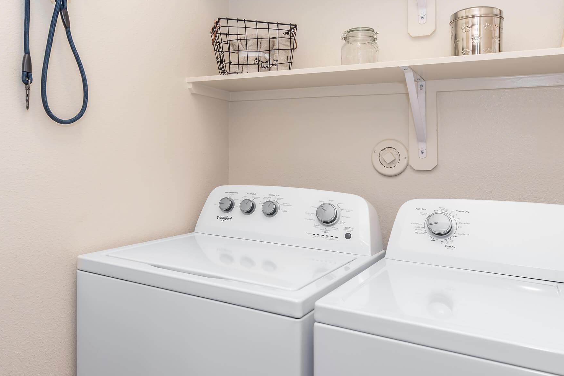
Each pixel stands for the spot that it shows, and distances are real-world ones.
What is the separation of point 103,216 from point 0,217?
309mm

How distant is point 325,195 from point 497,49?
2.07 ft

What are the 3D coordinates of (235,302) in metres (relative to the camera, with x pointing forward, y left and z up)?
(0.92, 0.10, -0.23)

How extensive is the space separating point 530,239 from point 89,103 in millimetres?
1193

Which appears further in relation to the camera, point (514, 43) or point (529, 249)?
point (514, 43)

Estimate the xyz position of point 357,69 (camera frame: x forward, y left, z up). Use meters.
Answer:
(1.35, -0.22, 0.35)

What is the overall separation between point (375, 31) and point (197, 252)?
0.97 meters

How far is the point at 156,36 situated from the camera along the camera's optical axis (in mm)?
1450

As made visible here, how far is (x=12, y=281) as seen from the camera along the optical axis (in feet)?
3.40

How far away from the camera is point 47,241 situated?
1.12m

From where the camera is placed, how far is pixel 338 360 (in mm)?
822

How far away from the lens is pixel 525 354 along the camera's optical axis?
695 millimetres

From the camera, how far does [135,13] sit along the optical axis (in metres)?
1.36

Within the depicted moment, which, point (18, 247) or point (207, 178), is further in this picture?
point (207, 178)

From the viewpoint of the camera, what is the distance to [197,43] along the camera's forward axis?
1652mm

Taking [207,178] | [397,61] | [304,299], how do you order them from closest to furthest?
[304,299] → [397,61] → [207,178]

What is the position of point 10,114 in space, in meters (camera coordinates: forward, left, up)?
(1.01, 0.64, 0.17)

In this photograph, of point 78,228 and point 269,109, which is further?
point 269,109

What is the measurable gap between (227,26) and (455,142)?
0.91m

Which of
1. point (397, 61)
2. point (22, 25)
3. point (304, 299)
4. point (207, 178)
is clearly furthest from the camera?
point (207, 178)

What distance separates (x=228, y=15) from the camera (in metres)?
1.88

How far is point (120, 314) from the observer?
109 cm

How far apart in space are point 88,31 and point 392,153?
1.04 meters
